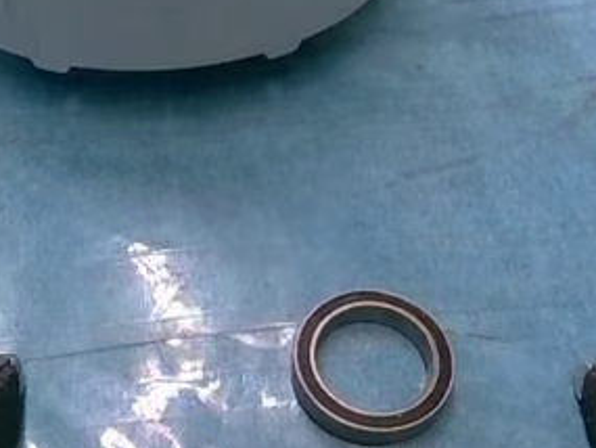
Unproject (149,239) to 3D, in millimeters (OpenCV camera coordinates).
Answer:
(-22, 2, 123)

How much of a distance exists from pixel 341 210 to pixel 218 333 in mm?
29

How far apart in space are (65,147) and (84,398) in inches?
1.83

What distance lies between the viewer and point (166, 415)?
105 mm

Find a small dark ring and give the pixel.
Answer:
(375,365)

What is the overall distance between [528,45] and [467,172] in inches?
1.33

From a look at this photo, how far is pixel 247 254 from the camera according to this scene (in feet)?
0.40

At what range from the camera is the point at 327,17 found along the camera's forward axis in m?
0.14

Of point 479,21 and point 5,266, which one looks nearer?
point 5,266

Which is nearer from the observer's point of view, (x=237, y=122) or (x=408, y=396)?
(x=408, y=396)

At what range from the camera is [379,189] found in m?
0.13

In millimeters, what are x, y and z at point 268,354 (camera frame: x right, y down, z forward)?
(-4, 18, 112)

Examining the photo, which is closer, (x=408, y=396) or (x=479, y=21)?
(x=408, y=396)

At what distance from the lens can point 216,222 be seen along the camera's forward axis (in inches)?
4.97

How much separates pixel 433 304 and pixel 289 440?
30mm

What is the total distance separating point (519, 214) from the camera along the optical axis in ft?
0.43

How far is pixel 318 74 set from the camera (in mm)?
148

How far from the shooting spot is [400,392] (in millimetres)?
109
